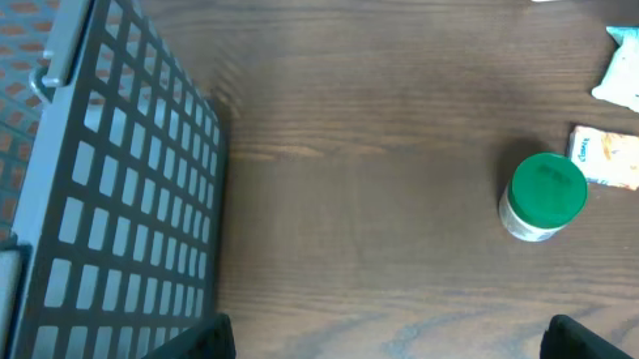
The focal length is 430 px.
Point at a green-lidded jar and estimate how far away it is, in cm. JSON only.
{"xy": [545, 195], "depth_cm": 36.8}
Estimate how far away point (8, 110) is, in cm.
44.1
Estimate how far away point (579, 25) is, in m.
0.517
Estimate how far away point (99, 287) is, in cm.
26.0
